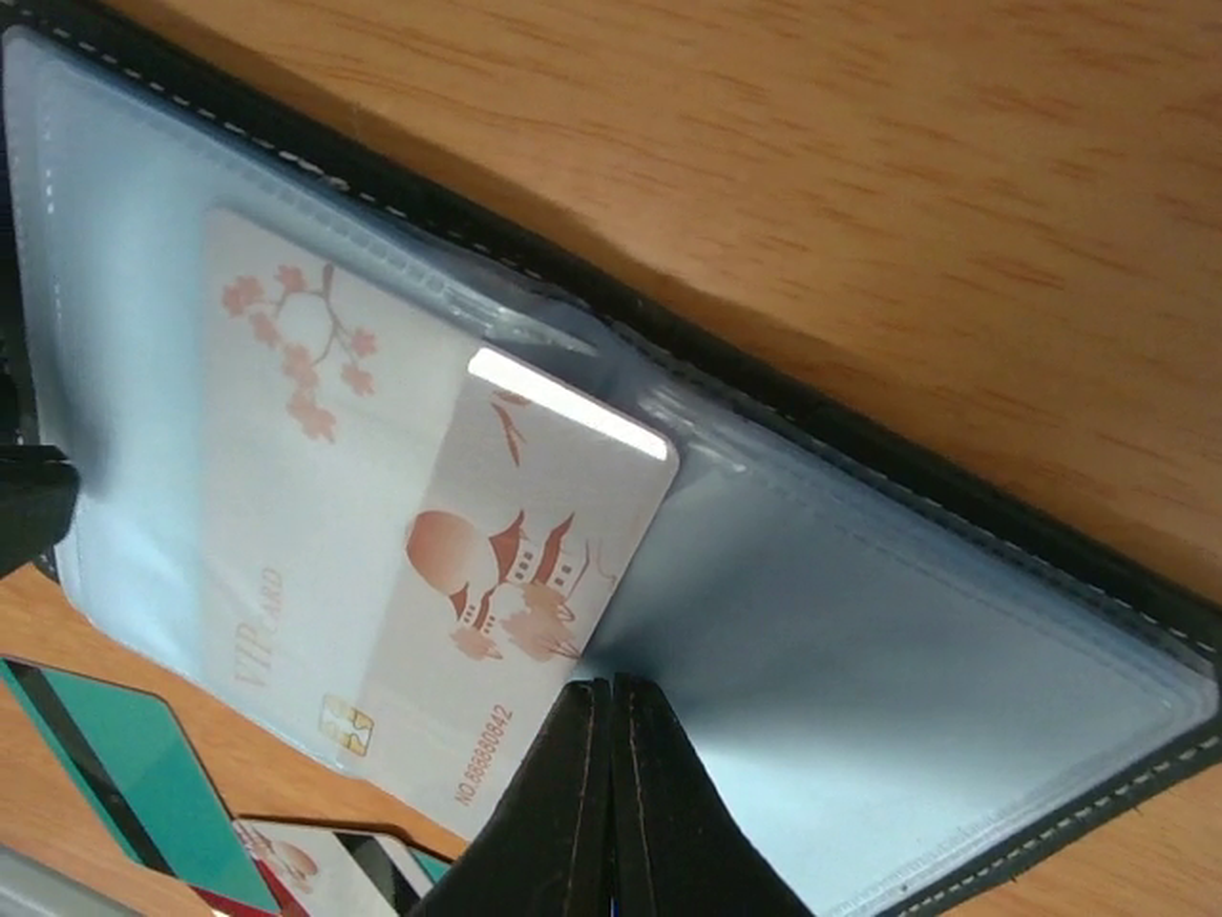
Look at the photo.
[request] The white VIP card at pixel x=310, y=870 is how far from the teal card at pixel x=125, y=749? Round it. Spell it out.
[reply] Five centimetres
